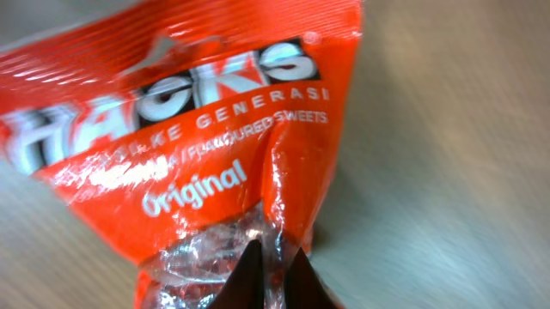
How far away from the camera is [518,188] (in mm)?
123

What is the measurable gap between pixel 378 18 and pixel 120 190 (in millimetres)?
115

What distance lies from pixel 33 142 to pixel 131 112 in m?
0.042

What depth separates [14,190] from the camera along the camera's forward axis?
0.437 ft

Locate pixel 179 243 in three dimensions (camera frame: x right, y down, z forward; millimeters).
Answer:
(-36, 33, 103)

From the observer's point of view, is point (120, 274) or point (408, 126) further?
point (120, 274)

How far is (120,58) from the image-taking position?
102 millimetres

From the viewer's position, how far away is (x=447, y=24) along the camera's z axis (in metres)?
0.103

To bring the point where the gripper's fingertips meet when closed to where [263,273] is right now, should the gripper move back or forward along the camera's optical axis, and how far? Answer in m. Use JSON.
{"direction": "back", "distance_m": 0.024}

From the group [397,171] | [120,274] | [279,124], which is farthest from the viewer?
[120,274]

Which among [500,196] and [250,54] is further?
[500,196]

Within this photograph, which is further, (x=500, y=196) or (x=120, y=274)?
(x=120, y=274)

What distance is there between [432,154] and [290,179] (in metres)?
0.069

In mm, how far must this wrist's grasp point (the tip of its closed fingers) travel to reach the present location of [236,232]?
14

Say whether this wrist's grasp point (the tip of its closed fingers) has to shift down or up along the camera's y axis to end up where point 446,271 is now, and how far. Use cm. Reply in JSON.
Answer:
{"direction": "down", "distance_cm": 2.5}

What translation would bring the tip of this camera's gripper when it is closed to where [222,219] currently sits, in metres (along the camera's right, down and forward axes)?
(-0.018, -0.011, 0.003)

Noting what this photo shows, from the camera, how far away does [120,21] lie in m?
0.100

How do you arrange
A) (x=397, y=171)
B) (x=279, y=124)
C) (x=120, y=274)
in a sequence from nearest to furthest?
(x=279, y=124), (x=397, y=171), (x=120, y=274)

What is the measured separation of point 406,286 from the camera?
0.143 meters

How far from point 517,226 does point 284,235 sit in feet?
0.392

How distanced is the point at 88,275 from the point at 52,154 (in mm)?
80

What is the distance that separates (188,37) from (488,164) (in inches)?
5.27

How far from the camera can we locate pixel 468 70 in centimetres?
10.8

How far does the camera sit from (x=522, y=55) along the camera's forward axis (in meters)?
0.105

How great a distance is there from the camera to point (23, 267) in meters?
0.149

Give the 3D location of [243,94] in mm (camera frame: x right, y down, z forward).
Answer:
(-11, -21, 98)

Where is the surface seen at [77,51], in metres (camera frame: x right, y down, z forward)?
(-0.072, -0.037, 0.100)
